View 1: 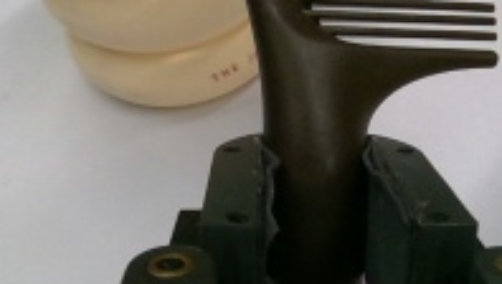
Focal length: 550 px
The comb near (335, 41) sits 0.10 m from the camera.
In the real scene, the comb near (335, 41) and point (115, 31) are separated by 0.13 m, point to point.
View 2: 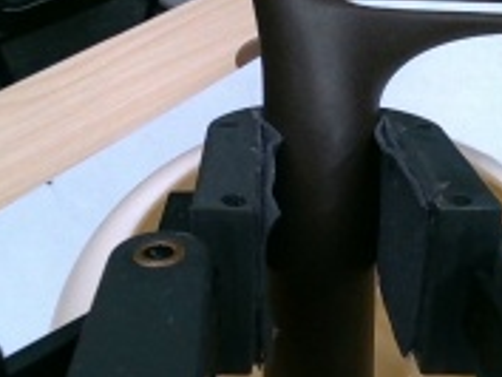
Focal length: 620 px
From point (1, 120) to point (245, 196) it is 0.27 m.
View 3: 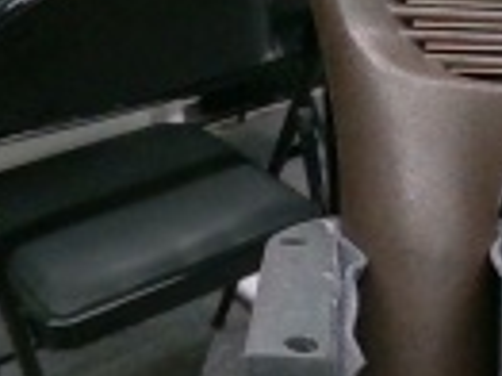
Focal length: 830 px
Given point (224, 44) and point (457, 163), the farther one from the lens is point (224, 44).
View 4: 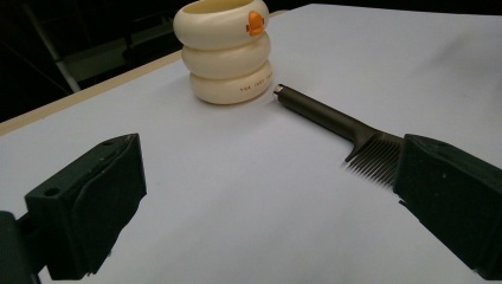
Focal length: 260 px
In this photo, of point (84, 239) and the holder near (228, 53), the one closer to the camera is point (84, 239).
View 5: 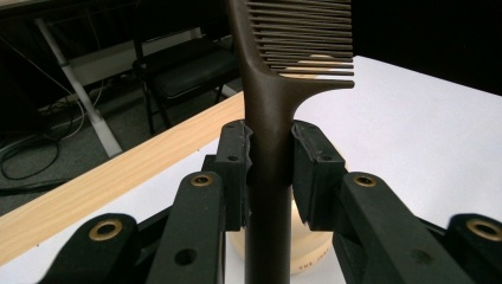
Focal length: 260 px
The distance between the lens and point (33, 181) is 1.26 m.
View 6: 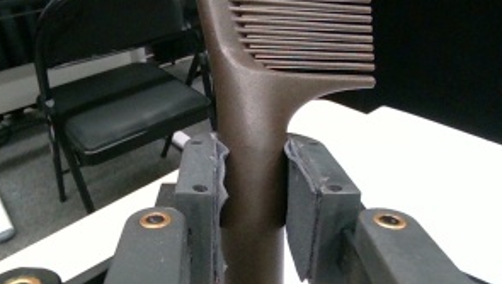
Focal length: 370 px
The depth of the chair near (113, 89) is 1.07 m.
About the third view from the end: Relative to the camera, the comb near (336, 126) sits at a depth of 0.23 m.
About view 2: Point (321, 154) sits 0.10 m from the camera.
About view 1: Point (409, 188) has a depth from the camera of 0.08 m.
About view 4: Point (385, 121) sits 0.24 m from the camera.
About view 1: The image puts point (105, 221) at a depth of 0.21 m.
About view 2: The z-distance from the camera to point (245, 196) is 0.08 m.
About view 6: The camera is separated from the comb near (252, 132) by 0.10 m.
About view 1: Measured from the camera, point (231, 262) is 0.08 m away.
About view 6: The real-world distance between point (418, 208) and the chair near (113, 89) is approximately 0.94 m.
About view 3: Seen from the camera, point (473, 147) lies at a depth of 0.10 m.
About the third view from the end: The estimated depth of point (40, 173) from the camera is 0.24 m.
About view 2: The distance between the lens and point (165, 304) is 0.07 m.
